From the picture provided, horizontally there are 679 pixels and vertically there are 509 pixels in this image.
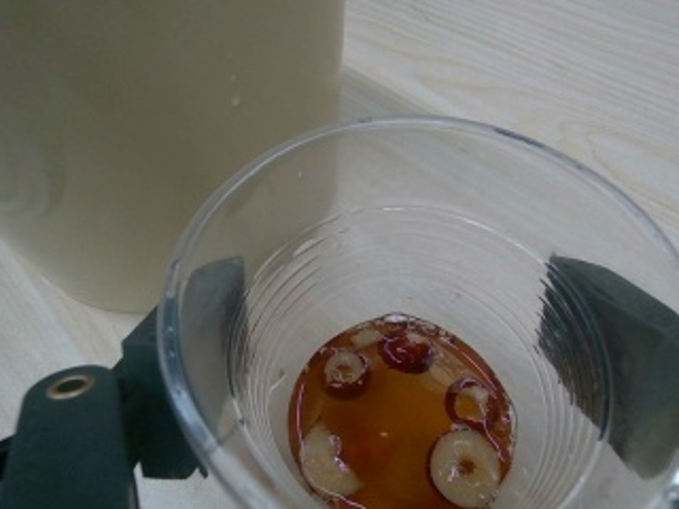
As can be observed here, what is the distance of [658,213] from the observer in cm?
18.4

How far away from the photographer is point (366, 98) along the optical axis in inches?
9.22

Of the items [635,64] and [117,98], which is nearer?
[117,98]

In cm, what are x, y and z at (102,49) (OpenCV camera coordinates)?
(-4.4, -3.9, 8.7)

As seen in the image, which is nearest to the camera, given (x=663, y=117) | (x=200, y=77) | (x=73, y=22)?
(x=73, y=22)

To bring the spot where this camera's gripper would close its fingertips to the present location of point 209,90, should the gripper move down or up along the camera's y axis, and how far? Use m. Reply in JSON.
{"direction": "up", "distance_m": 0.045}

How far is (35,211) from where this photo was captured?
11.9 centimetres

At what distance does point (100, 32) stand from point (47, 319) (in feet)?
0.400

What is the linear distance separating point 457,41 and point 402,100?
64mm

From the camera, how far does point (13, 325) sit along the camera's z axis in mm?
168

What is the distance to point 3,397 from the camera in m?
0.152

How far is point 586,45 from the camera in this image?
10.01 inches

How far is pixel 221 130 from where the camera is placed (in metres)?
0.107

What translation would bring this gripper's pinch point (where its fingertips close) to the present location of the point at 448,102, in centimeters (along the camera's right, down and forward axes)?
(4.3, -8.3, 11.7)

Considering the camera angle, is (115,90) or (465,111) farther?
(465,111)

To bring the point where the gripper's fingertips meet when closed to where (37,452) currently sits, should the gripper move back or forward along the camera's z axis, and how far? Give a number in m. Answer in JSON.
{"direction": "back", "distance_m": 0.060}

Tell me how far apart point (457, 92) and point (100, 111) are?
0.603 feet

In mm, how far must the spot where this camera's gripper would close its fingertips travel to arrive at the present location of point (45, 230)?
94

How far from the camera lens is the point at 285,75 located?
0.416 feet

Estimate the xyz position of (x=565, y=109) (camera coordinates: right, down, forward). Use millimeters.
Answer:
(112, -72, 223)

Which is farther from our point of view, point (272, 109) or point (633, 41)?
point (633, 41)

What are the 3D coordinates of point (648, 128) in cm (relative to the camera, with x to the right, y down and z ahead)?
(14.6, -6.0, 21.3)

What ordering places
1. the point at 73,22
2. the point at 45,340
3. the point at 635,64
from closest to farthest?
1. the point at 73,22
2. the point at 45,340
3. the point at 635,64

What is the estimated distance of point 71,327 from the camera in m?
0.166

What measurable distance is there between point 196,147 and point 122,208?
3.3 centimetres

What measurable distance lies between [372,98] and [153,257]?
14.3 centimetres
